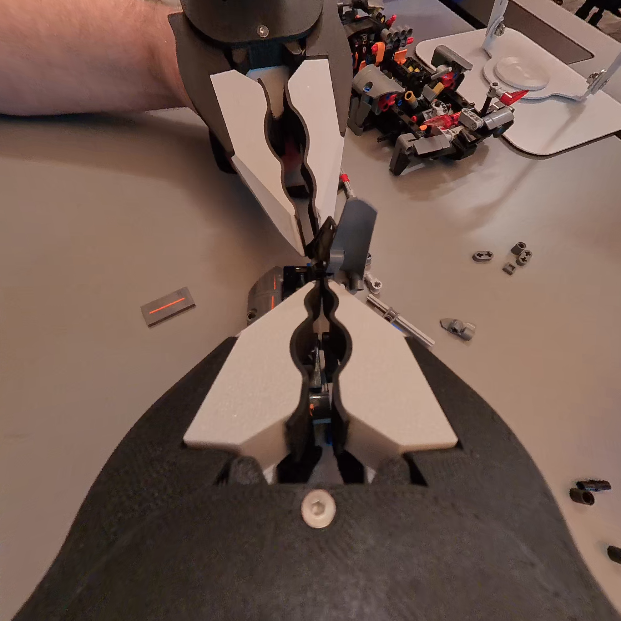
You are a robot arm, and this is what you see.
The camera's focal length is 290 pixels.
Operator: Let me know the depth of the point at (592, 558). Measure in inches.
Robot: It's about 5.8 inches away.
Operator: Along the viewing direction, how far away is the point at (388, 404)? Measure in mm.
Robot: Looks like 72 millimeters.
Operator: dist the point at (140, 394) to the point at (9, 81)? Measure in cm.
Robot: Approximately 28.3 centimeters.
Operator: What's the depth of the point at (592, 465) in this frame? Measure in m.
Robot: Roughly 0.164 meters.
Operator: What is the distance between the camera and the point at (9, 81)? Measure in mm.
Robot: 243 millimeters or so.
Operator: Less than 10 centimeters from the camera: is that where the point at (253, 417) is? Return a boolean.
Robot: True
